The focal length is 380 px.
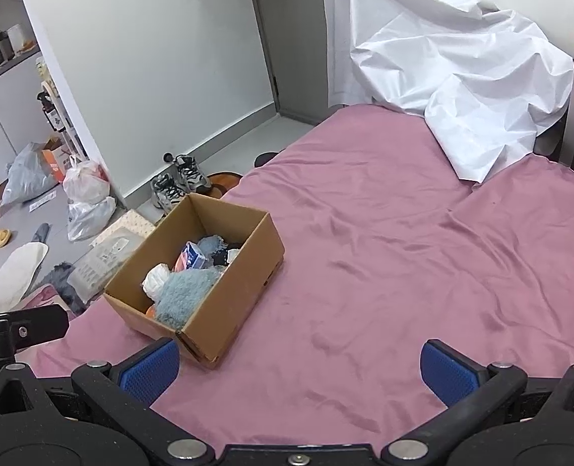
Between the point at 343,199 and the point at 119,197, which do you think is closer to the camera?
the point at 343,199

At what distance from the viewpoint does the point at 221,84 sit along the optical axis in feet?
5.279

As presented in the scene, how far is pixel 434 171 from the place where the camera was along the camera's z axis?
61.5 centimetres

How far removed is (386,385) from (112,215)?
4.631 feet

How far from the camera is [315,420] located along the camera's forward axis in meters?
0.360

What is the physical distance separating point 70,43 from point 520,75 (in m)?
1.375

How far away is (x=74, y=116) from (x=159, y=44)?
44.3 centimetres

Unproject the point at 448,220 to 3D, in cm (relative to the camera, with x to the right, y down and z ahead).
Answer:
(23.6, -2.0, 51.8)

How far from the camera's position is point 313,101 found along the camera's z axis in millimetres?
1674

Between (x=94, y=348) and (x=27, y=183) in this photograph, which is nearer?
(x=94, y=348)

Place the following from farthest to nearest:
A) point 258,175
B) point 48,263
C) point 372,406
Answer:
point 48,263, point 258,175, point 372,406

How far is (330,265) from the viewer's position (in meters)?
0.511

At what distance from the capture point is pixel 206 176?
1.602 metres

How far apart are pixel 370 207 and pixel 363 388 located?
29.8 centimetres

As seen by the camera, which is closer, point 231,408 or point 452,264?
point 231,408

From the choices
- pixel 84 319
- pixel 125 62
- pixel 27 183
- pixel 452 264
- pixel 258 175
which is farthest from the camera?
pixel 27 183

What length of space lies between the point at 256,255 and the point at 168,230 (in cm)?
15.0

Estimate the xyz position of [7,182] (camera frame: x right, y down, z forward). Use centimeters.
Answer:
(-178.7, -34.4, 190.7)

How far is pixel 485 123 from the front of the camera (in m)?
0.698

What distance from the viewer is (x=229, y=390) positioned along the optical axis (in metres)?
0.413

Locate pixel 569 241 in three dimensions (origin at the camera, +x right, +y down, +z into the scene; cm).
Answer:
(41.5, 0.7, 43.9)

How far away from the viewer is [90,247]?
1.376 meters

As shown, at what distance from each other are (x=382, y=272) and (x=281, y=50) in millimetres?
1455
